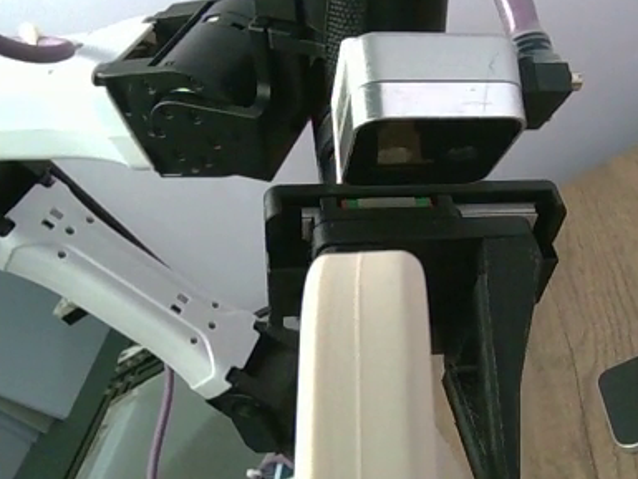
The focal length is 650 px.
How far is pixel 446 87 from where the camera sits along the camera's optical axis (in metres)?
0.150

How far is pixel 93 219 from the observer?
48.3cm

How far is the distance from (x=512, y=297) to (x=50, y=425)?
3.707 meters

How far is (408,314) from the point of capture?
0.065 m

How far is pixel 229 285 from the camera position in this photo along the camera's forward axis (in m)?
0.893

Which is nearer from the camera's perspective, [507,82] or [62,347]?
[507,82]

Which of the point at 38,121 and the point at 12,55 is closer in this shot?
the point at 12,55

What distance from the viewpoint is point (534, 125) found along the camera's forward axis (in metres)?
0.174

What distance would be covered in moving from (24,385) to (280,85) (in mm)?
3451

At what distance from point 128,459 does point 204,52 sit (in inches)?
27.99

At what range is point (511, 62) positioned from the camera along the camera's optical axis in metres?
0.154

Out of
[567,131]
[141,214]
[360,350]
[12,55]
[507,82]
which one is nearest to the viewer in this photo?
[360,350]

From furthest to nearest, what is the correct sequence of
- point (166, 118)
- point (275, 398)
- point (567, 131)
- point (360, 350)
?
point (567, 131) > point (275, 398) > point (166, 118) > point (360, 350)

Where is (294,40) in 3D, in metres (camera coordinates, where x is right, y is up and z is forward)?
(-0.009, 0.076, 0.257)

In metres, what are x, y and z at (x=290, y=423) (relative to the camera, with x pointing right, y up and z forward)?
(-0.022, -0.145, 0.502)

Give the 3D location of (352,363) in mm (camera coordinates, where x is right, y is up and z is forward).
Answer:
(3, -12, 61)

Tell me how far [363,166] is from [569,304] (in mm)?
421

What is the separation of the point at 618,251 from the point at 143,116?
42.0 centimetres

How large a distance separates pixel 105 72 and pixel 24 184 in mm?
202

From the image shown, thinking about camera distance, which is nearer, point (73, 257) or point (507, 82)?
point (507, 82)

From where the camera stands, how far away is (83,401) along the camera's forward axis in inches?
132.69

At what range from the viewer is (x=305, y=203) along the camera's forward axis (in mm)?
211

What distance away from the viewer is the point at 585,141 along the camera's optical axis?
2.310 ft
